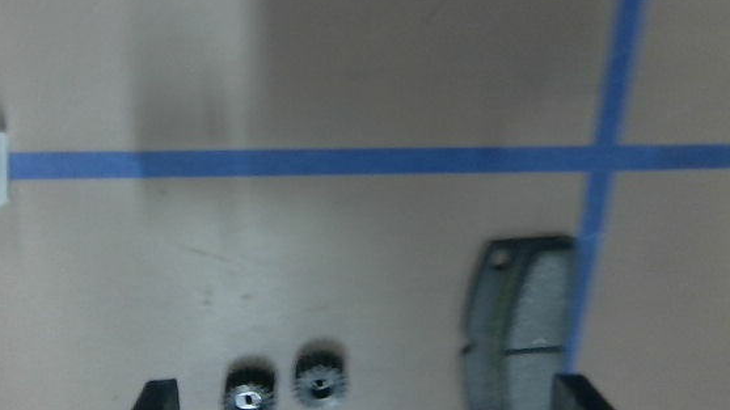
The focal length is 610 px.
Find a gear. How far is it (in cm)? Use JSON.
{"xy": [320, 385], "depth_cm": 24.2}
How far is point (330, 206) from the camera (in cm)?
22.7
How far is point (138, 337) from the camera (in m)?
0.238
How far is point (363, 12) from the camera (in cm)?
20.5
